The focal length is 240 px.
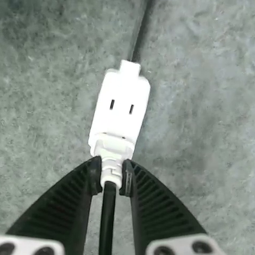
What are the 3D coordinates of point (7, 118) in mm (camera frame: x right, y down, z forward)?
(-78, -6, 158)

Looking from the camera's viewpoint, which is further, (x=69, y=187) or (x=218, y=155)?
(x=218, y=155)

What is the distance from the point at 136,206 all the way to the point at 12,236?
46 millimetres

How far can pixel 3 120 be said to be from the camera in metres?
0.158

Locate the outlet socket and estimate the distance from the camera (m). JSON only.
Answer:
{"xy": [119, 108], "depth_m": 0.145}

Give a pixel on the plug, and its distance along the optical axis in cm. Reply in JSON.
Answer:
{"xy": [111, 152], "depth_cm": 13.7}

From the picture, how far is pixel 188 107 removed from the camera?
169 millimetres

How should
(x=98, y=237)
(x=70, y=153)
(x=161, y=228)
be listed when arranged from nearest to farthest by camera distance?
(x=161, y=228), (x=70, y=153), (x=98, y=237)

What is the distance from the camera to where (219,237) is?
21.6cm

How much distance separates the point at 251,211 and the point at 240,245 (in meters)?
0.040

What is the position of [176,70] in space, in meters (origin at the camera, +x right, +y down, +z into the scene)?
(0.032, -0.038, 0.159)

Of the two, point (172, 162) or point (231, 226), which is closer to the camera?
point (172, 162)

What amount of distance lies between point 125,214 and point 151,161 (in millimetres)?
51

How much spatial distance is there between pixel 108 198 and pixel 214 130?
0.103 meters

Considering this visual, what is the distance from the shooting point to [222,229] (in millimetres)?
213

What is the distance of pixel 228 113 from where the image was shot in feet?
0.572

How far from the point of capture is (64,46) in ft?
0.480

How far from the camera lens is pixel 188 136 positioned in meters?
0.177

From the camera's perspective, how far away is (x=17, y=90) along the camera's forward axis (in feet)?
0.499
